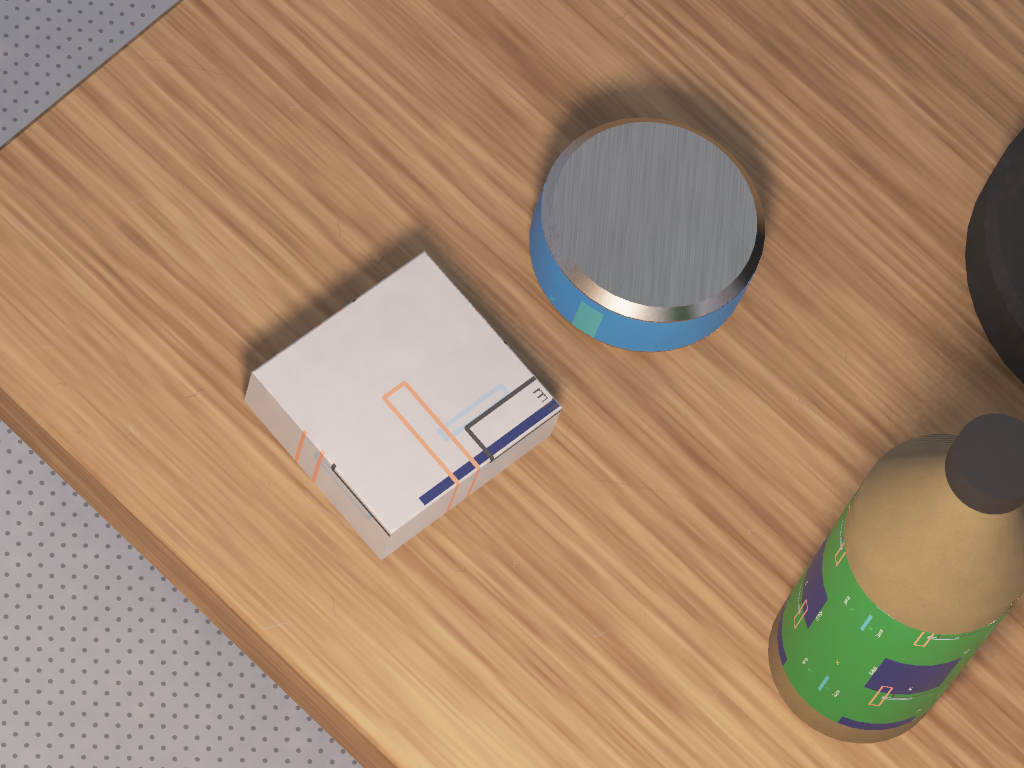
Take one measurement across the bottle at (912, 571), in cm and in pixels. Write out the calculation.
Real span ≈ 6.4 cm
Edge pixels: (837, 521), (995, 627)
Span in pixels = √((995 − 837)² + (627 − 521)²) = 190 px
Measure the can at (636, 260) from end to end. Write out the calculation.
Real span ≈ 8.8 cm
Edge pixels: (604, 342), (690, 127)
Span in pixels = √((690 − 604)² + (342 − 127)²) = 232 px
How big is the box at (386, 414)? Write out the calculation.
Real span ≈ 8.6 cm
Edge pixels: (311, 479), (490, 327)
Span in pixels = √((490 − 311)² + (479 − 327)²) = 235 px
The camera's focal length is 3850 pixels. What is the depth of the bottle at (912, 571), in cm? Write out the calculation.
Distance from the camera = focal length × real span / span in pixels = 3850 × 6.4 / 190 = 129.7 cm
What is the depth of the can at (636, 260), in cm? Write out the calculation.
Distance from the camera = focal length × real span / span in pixels = 3850 × 8.8 / 232 = 146.0 cm
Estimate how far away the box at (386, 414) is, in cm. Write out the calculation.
Distance from the camera = focal length × real span / span in pixels = 3850 × 8.6 / 235 = 140.9 cm
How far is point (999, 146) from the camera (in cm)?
150.5
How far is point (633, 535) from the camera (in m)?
1.410
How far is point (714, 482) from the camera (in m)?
1.424
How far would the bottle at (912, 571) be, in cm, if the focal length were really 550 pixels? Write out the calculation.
Distance from the camera = focal length × real span / span in pixels = 550 × 6.4 / 190 = 18.5 cm
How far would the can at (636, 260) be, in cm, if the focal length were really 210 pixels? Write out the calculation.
Distance from the camera = focal length × real span / span in pixels = 210 × 8.8 / 232 = 8.0 cm
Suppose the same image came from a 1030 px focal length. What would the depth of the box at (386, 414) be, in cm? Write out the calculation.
Distance from the camera = focal length × real span / span in pixels = 1030 × 8.6 / 235 = 37.7 cm
